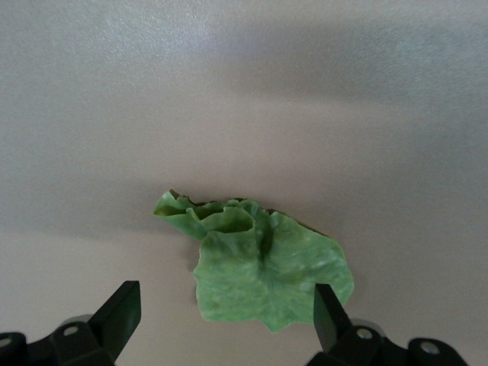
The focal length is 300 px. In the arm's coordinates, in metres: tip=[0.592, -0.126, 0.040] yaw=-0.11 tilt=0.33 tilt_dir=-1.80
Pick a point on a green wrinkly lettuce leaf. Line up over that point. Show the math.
Green wrinkly lettuce leaf: at (263, 262)
Going straight down, the gripper lands at: (231, 265)
Error right in the picture ~ 0.020 m
Error up in the picture ~ -0.004 m
Picture right, in the arm's axes = (cos(yaw), sin(yaw)) = (cos(-0.11), sin(-0.11)) = (0.994, -0.110)
Picture up, in the arm's axes = (-sin(yaw), cos(yaw)) = (0.110, 0.994)
Move = error right * picture right + error up * picture up = 0.020 * (0.994, -0.110) + (-0.004) * (0.110, 0.994) = (0.019, -0.006) m
New position = tip + move = (0.592, -0.126) + (0.019, -0.006) = (0.611, -0.132) m
Distance to move = sqrt(0.019**2 + (-0.006)**2) = 0.01992 m
Lined up already (within 0.02 m)? 0.01992 < 0.02, so yes
